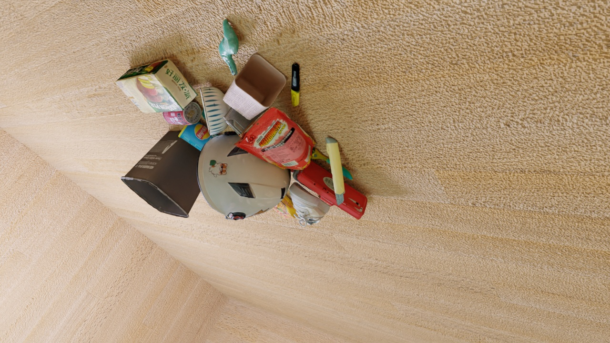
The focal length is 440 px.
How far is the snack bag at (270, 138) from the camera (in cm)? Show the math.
Edges: (245, 130), (309, 164)
Actual size across the line of sight: about 16.5 cm
Size in pixels = sqrt((309 - 245)^2 + (164 - 130)^2) = 72 px
Depth = focal length * actual size / size in pixels = 440 * 16.5 / 72 = 100.8 cm
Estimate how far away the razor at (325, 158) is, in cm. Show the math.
Edges: (311, 154), (352, 177)
Actual size across the line of sight: about 11.7 cm
Size in pixels = sqrt((352 - 311)^2 + (177 - 154)^2) = 47 px
Depth = focal length * actual size / size in pixels = 440 * 11.7 / 47 = 109.5 cm
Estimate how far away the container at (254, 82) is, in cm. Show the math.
Edges: (272, 65), (237, 112)
Actual size across the line of sight: about 12.5 cm
Size in pixels = sqrt((272 - 237)^2 + (112 - 65)^2) = 59 px
Depth = focal length * actual size / size in pixels = 440 * 12.5 / 59 = 93.2 cm
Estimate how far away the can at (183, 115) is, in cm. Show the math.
Edges: (167, 122), (201, 109)
Actual size across the line of sight: about 10.1 cm
Size in pixels = sqrt((201 - 167)^2 + (122 - 109)^2) = 36 px
Depth = focal length * actual size / size in pixels = 440 * 10.1 / 36 = 123.4 cm
